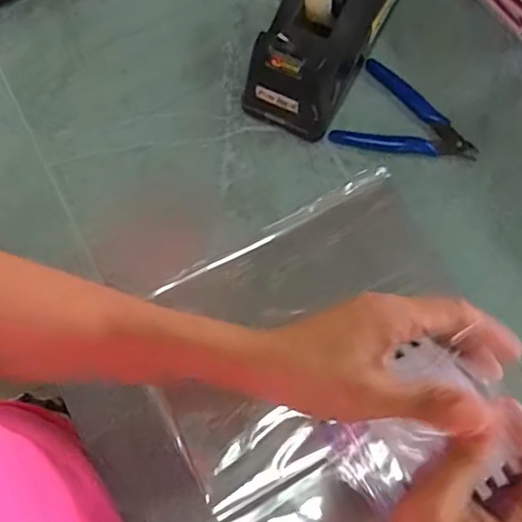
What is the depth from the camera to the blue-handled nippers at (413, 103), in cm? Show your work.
Opposite edges: (328, 135), (476, 153)
True size across the view ≈ 13.1 cm
Apparent size = sqrt((476 - 328)^2 + (153 - 135)^2) = 149 px
Focal length ≈ 580 px
Distance = focal length * true size / apparent size = 580 * 13.1 / 149 = 51.0 cm
